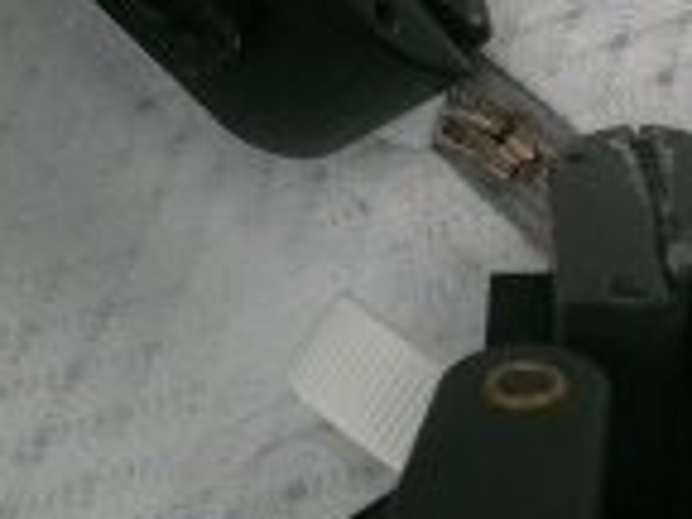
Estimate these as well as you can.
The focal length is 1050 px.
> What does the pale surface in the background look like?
It is light grey with darker speckles scattered over it.
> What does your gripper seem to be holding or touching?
It seems to be touching a greyish, see-through piece with coppery metal parts inside.
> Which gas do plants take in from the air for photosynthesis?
Carbon dioxide
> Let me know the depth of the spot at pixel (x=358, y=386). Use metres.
0.082 m
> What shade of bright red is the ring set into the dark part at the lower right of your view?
It isn't red; it's brassy or golden brown.
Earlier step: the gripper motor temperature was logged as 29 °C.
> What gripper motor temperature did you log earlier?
The gripper motor temperature was logged as 29 °C.
